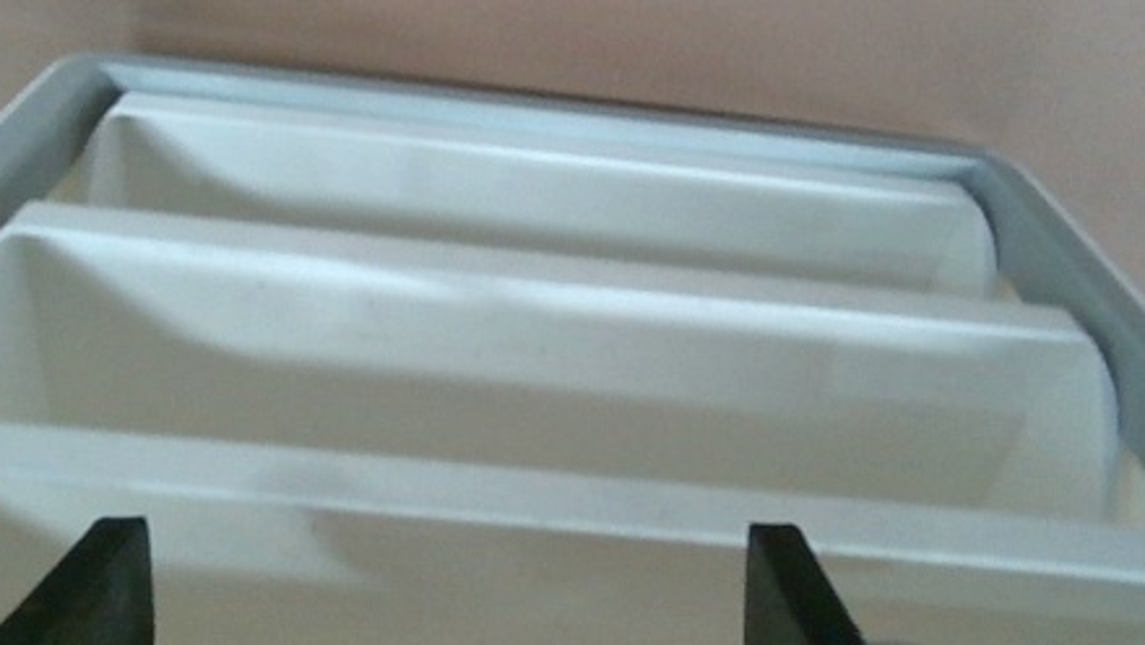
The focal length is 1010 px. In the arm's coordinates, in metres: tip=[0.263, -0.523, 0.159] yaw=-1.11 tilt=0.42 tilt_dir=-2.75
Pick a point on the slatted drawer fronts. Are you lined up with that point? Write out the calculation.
Slatted drawer fronts: pixel (532, 344)
Spot straight below the gripper: (453, 541)
Offset right in the picture ≈ 0.012 m
Offset up in the picture ≈ -0.012 m (as if seen from straight overhead; perspective puts the point's pixel above the landing spot)
Picture right, in the arm's axes = (cos(yaw), sin(yaw)) = (cos(-1.11), sin(-1.11)) = (0.445, -0.896)
Picture up, in the arm's axes = (-sin(yaw), cos(yaw)) = (0.896, 0.445)
Move = offset right × picture right + offset up × picture up = 0.012 × (0.445, -0.896) + (-0.012) × (0.896, 0.445) = (-0.005, -0.016) m
Goal = tip + move = (0.263, -0.523) + (-0.005, -0.016) = (0.258, -0.539) m
Distance to move = √((-0.005)² + (-0.016)²) = 0.017 m
Lined up (within 0.02 m)? 0.017 < 0.02, so yes
